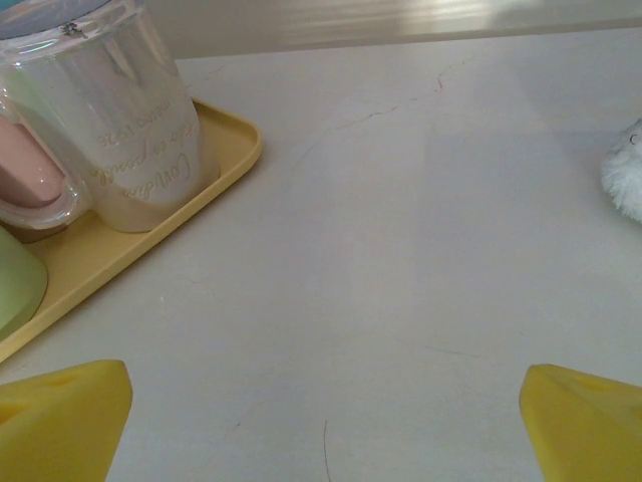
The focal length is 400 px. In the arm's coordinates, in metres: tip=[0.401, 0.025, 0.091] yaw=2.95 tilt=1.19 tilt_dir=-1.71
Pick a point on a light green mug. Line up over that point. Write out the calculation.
Light green mug: pixel (23, 271)
Going straight down, the gripper lands at: (349, 460)
Error right in the picture ≈ -0.172 m
Error up in the picture ≈ 0.091 m
Picture right, in the arm's axes = (cos(yaw), sin(yaw)) = (cos(2.95), sin(2.95)) = (-0.982, 0.190)
Picture up, in the arm's axes = (-sin(yaw), cos(yaw)) = (-0.190, -0.982)
Move = error right × picture right + error up × picture up = -0.172 × (-0.982, 0.190) + 0.091 × (-0.190, -0.982) = (0.152, -0.122) m
Goal = tip + move = (0.401, 0.025) + (0.152, -0.122) = (0.553, -0.097) m
Length of the move = √(0.152² + (-0.122)²) = 0.195 m
Lined up already (within 0.02 m)? 0.195 ≥ 0.02, so no
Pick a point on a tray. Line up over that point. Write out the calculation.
Tray: pixel (233, 141)
Going straight down, the gripper lands at: (349, 460)
Error right in the picture ≈ -0.078 m
Error up in the picture ≈ 0.216 m
Picture right, in the arm's axes = (cos(yaw), sin(yaw)) = (cos(2.95), sin(2.95)) = (-0.982, 0.190)
Picture up, in the arm's axes = (-sin(yaw), cos(yaw)) = (-0.190, -0.982)
Move = error right × picture right + error up × picture up = -0.078 × (-0.982, 0.190) + 0.216 × (-0.190, -0.982) = (0.036, -0.227) m
Goal = tip + move = (0.401, 0.025) + (0.036, -0.227) = (0.437, -0.202) m
Length of the move = √(0.036² + (-0.227)²) = 0.230 m
Lined up already (within 0.02 m)? 0.230 ≥ 0.02, so no
